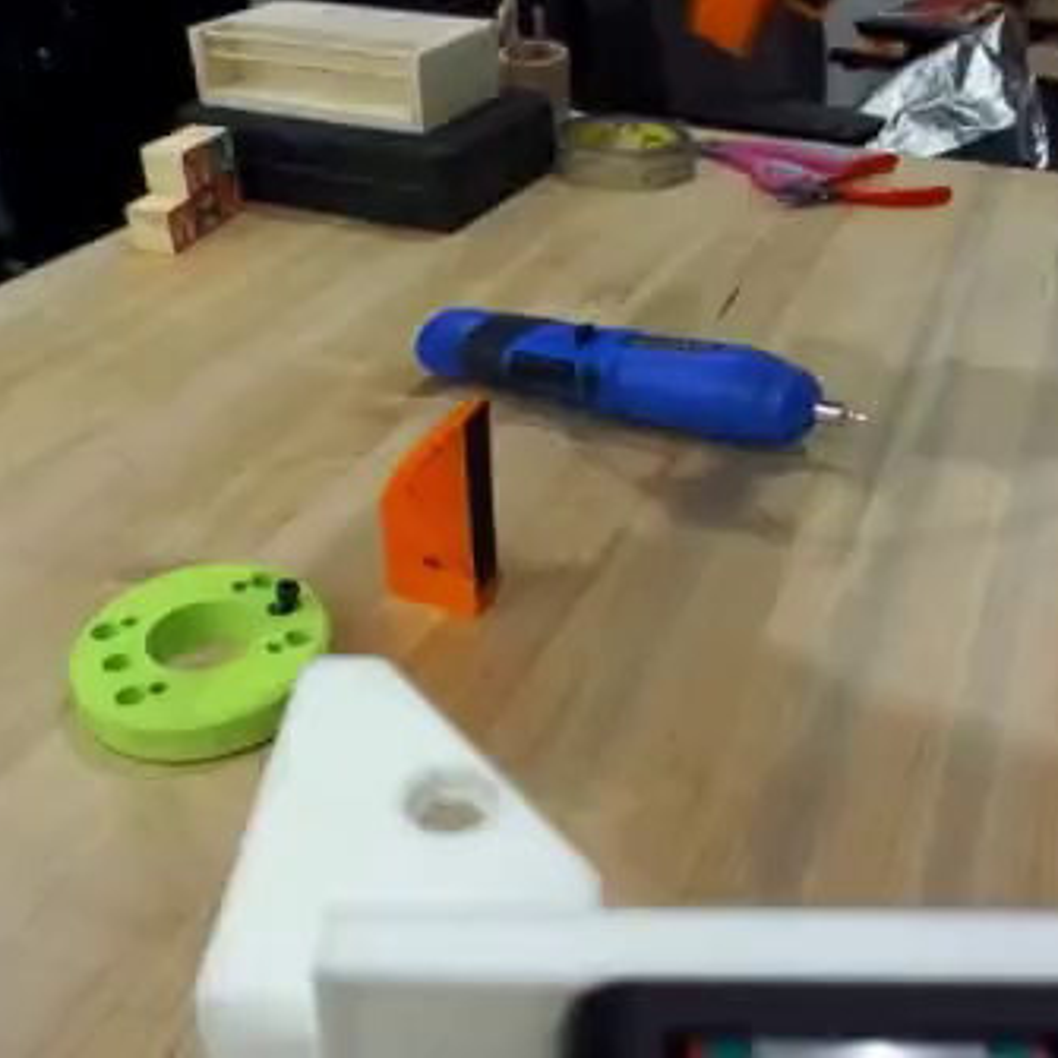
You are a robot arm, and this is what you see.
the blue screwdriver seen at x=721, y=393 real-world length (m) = 0.218
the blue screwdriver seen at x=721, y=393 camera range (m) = 0.523
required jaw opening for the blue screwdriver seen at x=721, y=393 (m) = 0.040
